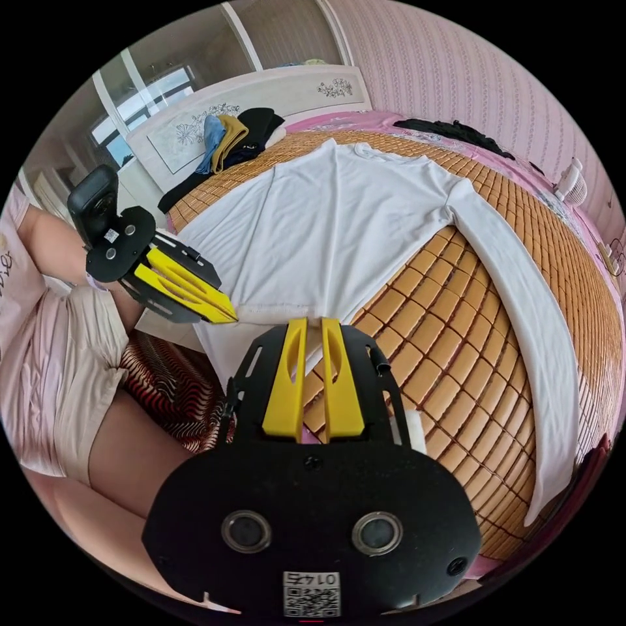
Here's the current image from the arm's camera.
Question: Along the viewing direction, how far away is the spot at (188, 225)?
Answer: 37.3 centimeters

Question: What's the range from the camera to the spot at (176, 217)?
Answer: 49.6 centimeters

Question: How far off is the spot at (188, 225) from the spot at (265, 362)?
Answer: 49.8 centimeters

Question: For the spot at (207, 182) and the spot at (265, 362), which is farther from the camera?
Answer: the spot at (207, 182)

